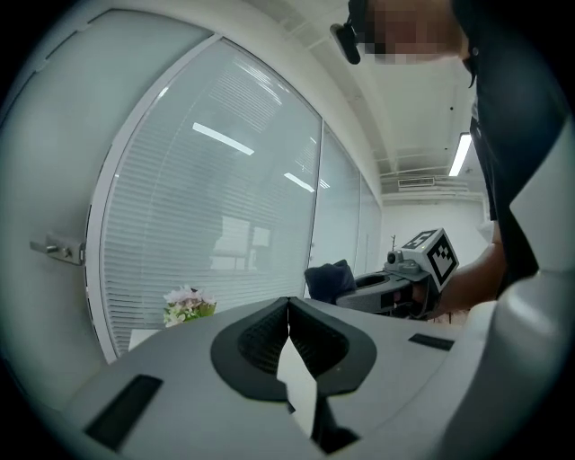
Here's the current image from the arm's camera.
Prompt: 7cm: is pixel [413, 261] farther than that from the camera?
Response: Yes.

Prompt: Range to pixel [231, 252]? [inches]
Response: Roughly 22in.

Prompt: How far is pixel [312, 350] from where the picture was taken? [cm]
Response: Roughly 7cm.

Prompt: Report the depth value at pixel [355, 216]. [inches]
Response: Roughly 61in.

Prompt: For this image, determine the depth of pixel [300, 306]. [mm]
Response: Roughly 88mm.

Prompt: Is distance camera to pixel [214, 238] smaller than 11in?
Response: No.

